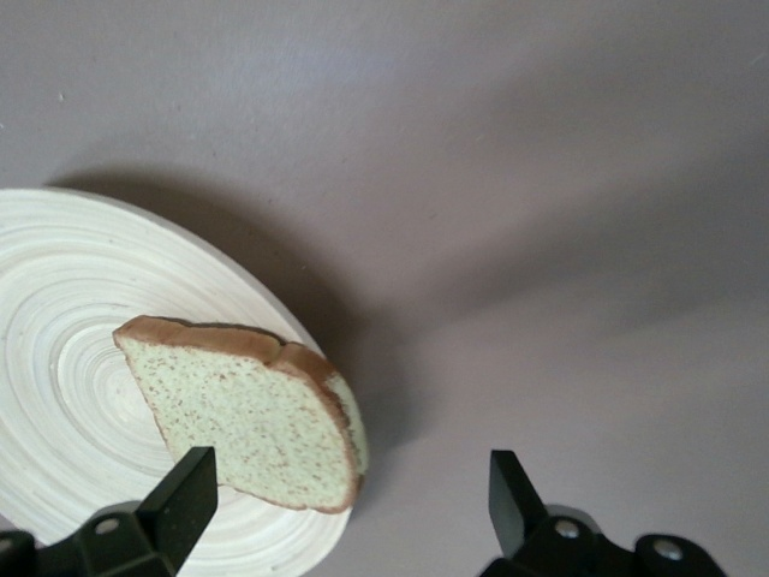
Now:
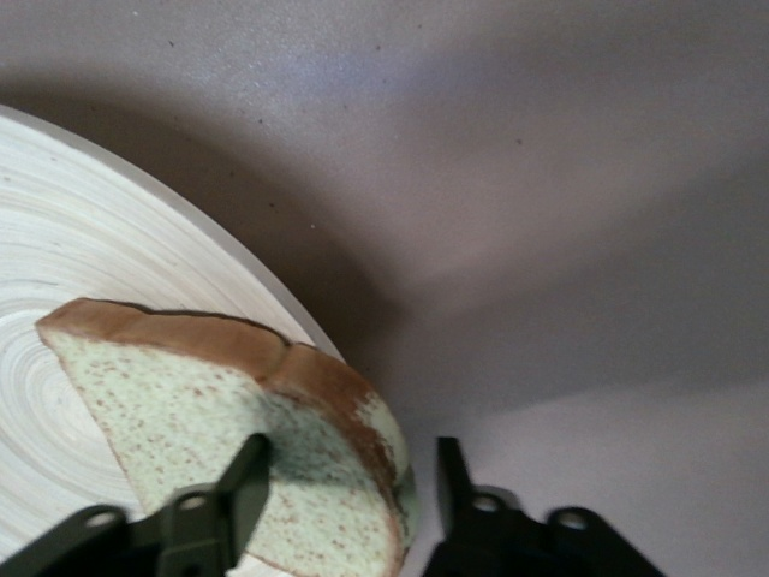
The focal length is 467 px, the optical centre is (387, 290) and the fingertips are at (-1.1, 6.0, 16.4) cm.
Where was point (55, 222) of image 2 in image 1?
[134, 266]
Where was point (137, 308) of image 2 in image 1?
[181, 323]
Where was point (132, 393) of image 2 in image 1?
[176, 381]
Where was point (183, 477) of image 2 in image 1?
[208, 441]
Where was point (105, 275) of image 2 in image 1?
[164, 300]
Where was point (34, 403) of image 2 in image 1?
[98, 393]
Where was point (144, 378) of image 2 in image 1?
[186, 369]
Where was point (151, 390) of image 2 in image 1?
[190, 377]
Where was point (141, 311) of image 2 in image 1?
[183, 325]
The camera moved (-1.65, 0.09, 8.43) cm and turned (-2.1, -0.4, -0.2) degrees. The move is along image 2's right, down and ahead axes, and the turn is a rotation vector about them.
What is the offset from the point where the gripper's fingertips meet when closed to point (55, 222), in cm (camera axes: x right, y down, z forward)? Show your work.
Match in image 1: (134, 266)
Lens distortion: small
Corrected for the turn = (134, 266) rotated by (2.1, 0.4, 0.2) degrees = (138, 248)
Shift in x = 138 - 55 = 83 px
Pixels from centre = 138 - 387 = -249 px
Depth = (focal length · move right - pixels from centre · move ahead) / shift = (467 · (-1.65) - (-249) · 8.43) / 83 = (-770.55 - (-2099.07)) / 83 = 1328.52 / 83 = 16.0 cm
Right of the camera = (x - centre x) · depth / focal length = (55 - 387) · 16.0 / 467 = -11.4 cm
Down from the camera = (y - centre y) · depth / focal length = (222 - 290) · 16.0 / 467 = -2.3 cm
From the fingertips = (right, down, depth) - fingertips = (-11.4, -2.3, 16.0) - (-1.1, 6.0, 16.4) = (-10.3, -8.3, -0.4) cm
Is that point where the fingertips would close? no
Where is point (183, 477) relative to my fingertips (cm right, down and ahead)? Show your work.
Match in image 1: (208, 441)
Lens distortion: small
Corrected for the turn = (208, 441) rotated by (2.1, 0.4, 0.2) degrees = (213, 421)
Shift in y = 421 - 477 = -56 px
Pixels from centre = 421 - 290 = 131 px
Depth = (focal length · move down - pixels from centre · move ahead) / shift = (467 · 0.09 - 131 · 8.43) / (-56) = (42.03 - 1104.33) / (-56) = -1062.3 / (-56) = 19.0 cm
Right of the camera ≈ -8.4 cm
Down from the camera ≈ 7.7 cm
From the fingertips = (right, down, depth) - fingertips = (-8.4, 7.7, 19.0) - (-1.1, 6.0, 16.4) = (-7.3, 1.7, 2.6) cm
Is that point where the fingertips would close? no
